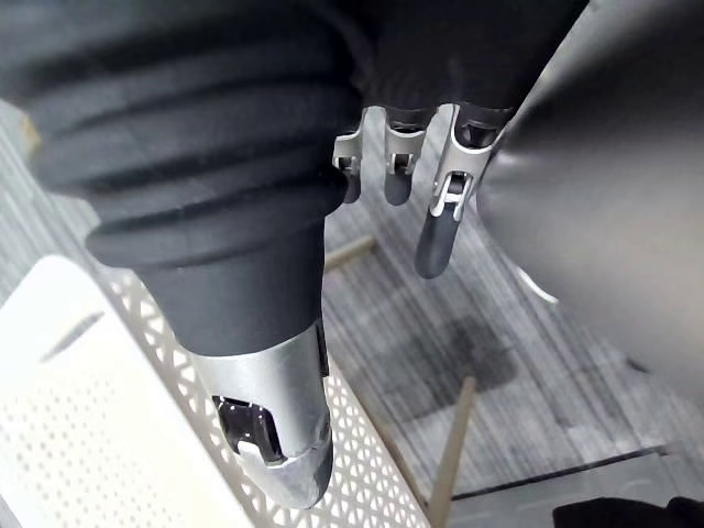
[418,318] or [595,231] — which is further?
[418,318]

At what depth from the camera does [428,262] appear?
150mm

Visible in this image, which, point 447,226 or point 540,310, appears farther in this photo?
point 540,310

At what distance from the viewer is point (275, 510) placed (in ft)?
0.596

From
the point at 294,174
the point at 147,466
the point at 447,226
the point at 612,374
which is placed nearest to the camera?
the point at 294,174

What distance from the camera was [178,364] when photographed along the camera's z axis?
160 millimetres

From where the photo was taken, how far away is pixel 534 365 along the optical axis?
2.006 ft

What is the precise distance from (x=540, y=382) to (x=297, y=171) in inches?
27.50

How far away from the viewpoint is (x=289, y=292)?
63 millimetres

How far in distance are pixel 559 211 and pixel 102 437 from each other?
397 millimetres

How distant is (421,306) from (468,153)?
574mm

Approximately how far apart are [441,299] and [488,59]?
0.597m

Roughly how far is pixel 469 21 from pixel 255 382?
0.080 m

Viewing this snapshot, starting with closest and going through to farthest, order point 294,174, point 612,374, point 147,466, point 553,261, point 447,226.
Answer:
point 294,174 → point 553,261 → point 447,226 → point 147,466 → point 612,374

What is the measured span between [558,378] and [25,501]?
72.4cm

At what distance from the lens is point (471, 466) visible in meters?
0.709

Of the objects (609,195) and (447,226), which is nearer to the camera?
(609,195)

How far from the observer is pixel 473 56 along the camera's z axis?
72 millimetres

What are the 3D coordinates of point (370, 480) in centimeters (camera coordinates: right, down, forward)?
(1.9, 15.3, 25.6)

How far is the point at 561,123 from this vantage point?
7.1 centimetres

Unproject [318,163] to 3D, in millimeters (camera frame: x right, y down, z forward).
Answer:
(-4, -20, 57)

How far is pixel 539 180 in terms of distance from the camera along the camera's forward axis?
7.6cm

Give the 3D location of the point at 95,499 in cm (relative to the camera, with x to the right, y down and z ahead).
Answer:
(-22.3, 19.8, 29.9)
